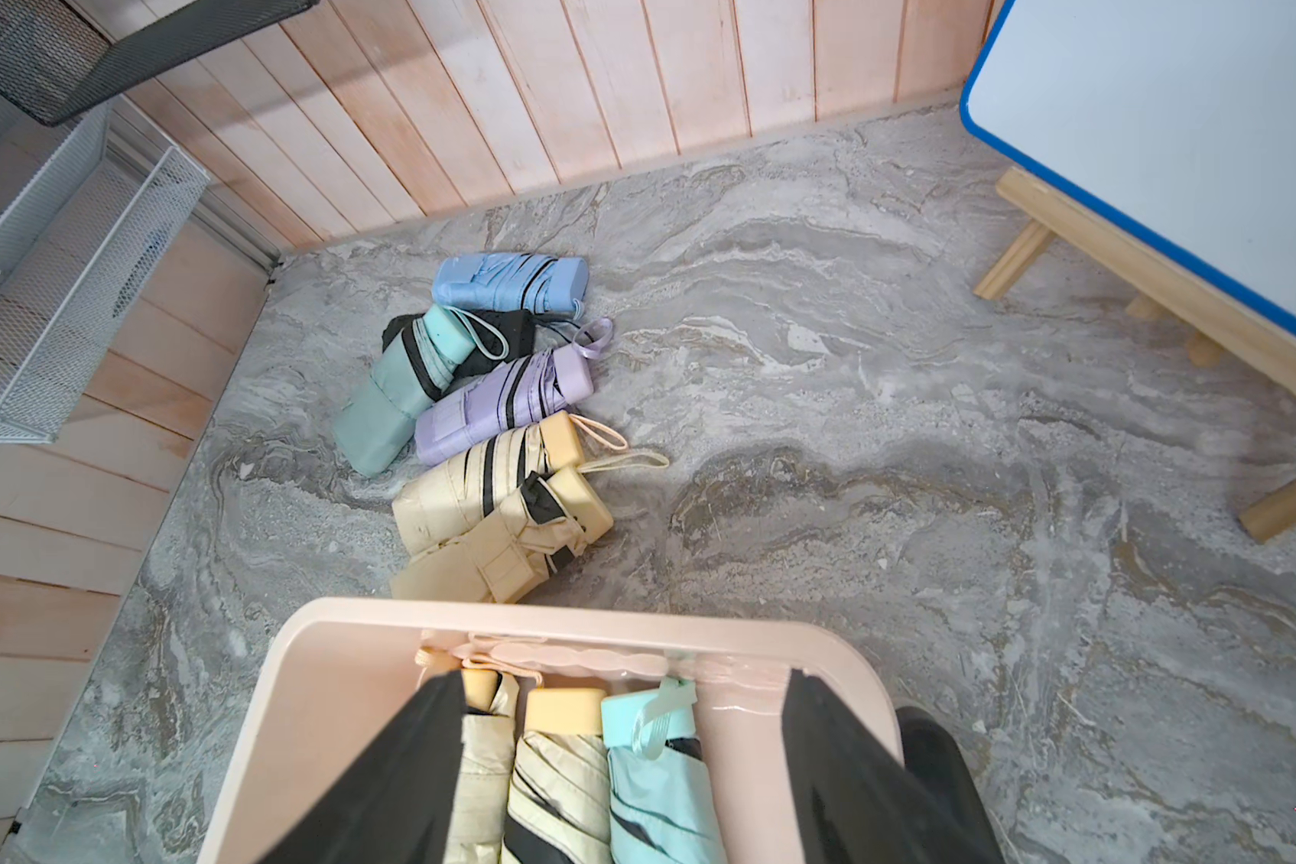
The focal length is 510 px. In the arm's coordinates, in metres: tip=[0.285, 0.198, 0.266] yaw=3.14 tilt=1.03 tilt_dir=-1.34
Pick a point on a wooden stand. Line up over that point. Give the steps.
Wooden stand: pixel (1230, 329)
Spot straight below the gripper: (783, 721)
Error right in the image ≈ 0.230 m
Error up in the image ≈ 0.146 m
Image right, in the arm's axes = (cos(yaw), sin(yaw)) = (cos(3.14), sin(3.14)) = (-1.000, 0.002)
Image up, in the arm's axes = (-sin(yaw), cos(yaw)) = (-0.002, -1.000)
Move = error right × image right + error up × image up = 0.230 × (-1.000, 0.002) + 0.146 × (-0.002, -1.000) = (-0.230, -0.146) m
New position = tip + move = (0.285, 0.198) + (-0.230, -0.146) = (0.055, 0.052) m
Distance to move = √((-0.230)² + (-0.146)²) = 0.272 m
Lined up already (within 0.02 m)? 0.272 ≥ 0.02, so no
